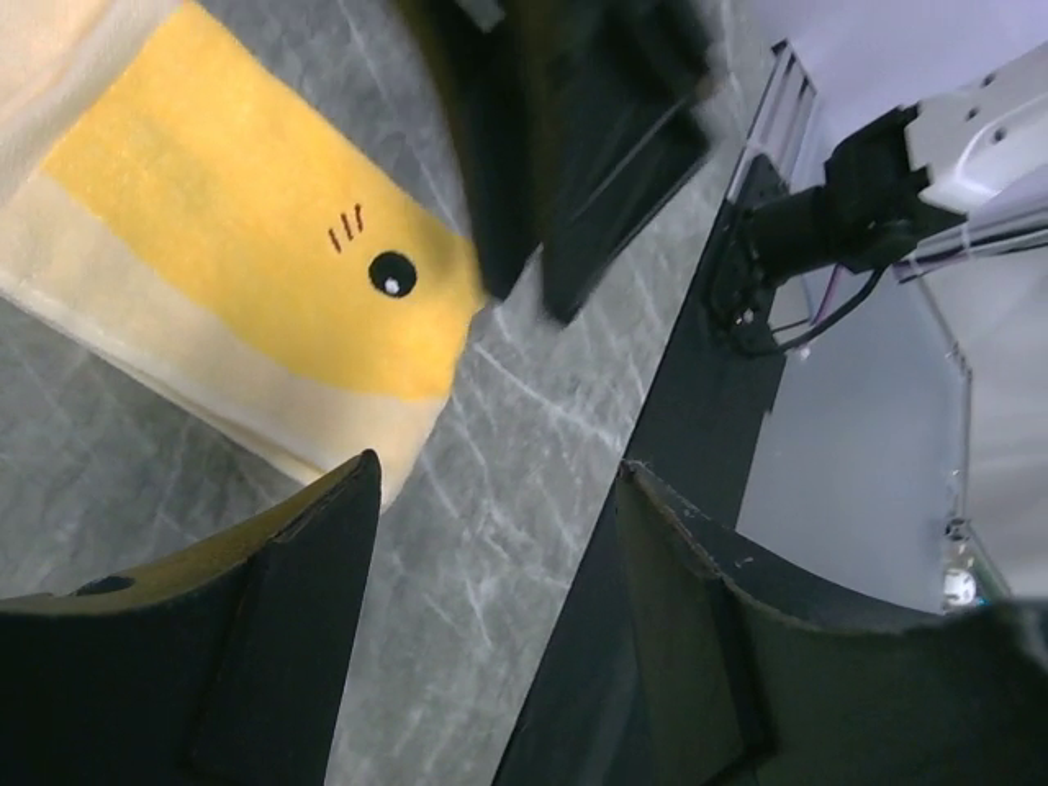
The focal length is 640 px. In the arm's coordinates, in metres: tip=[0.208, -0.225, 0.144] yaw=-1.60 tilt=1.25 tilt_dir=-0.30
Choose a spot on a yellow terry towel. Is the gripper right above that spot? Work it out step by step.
Yellow terry towel: pixel (194, 228)
Spot straight below the gripper: (285, 510)
Error right in the image ≈ -0.053 m
Error up in the image ≈ 0.094 m
Image right, in the arm's axes = (cos(yaw), sin(yaw)) = (cos(-1.60), sin(-1.60)) = (-0.029, -1.000)
Image up, in the arm's axes = (-sin(yaw), cos(yaw)) = (1.000, -0.029)
Move = error right × image right + error up × image up = -0.053 × (-0.029, -1.000) + 0.094 × (1.000, -0.029) = (0.096, 0.050) m
Goal = tip + move = (0.208, -0.225) + (0.096, 0.050) = (0.304, -0.175) m
Distance to move = √(0.096² + 0.050²) = 0.108 m
Lined up (within 0.02 m)? 0.108 ≥ 0.02, so no
